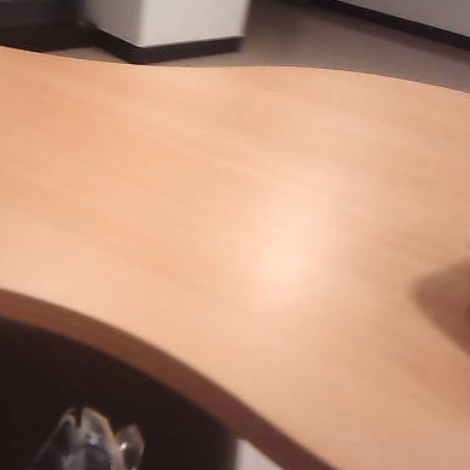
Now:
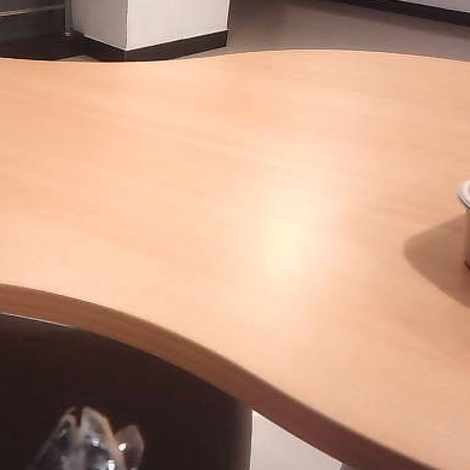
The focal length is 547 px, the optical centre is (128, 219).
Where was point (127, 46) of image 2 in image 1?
[139, 42]
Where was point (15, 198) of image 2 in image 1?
[20, 199]
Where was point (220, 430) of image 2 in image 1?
[203, 447]
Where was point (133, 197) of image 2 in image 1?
[140, 208]
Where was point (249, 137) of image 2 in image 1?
[260, 155]
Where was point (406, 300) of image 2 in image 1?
[409, 342]
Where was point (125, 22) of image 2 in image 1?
[139, 17]
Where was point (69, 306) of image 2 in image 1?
[68, 318]
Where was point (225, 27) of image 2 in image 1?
[239, 32]
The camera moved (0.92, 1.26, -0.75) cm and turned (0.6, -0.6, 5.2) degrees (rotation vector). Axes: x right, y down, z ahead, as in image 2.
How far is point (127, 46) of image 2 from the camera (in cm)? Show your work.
Same point in image 1: (139, 42)
Lens distortion: small
Corrected for the turn = (139, 42) rotated by (-0.6, 0.6, -5.2) degrees = (129, 48)
Shift in x = 129 - 127 = 2 px, too small to triangulate
Depth ≈ 321.5 cm
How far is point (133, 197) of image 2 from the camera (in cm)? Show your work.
Same point in image 1: (140, 208)
Lens distortion: small
Corrected for the turn = (140, 208) rotated by (-0.6, 0.6, -5.2) degrees = (145, 212)
Shift in y = 212 - 197 = 15 px
Pixels from centre = 212 - 219 = -7 px
Depth = (focal length × move down - pixels from centre × move ahead) / shift = (547 × 1.26 - (-7) × (-0.75)) / 15 = (689.22 - 5.25) / 15 = 683.97 / 15 = 45.6 cm
